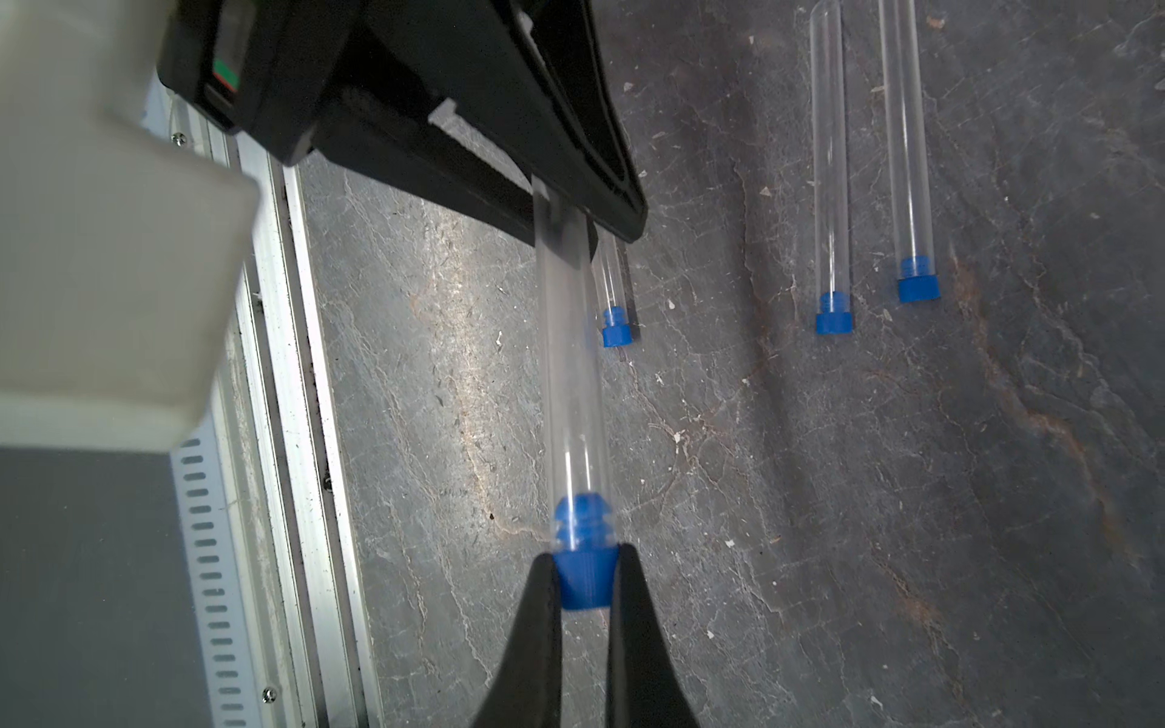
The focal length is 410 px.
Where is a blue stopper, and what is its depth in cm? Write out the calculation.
Location: (584, 565)
Edges: (554, 555), (616, 546)
Span in pixels = √((616 - 554)² + (555 - 546)²) = 63 px
True span ≈ 1.3 cm
Distance = focal length · true span / span in pixels = 410 · 1.3 / 63 = 8.5 cm
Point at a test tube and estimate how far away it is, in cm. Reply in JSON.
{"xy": [900, 34], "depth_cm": 20.9}
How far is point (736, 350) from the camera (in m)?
0.228
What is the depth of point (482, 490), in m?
0.253
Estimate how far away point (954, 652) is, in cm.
22.2
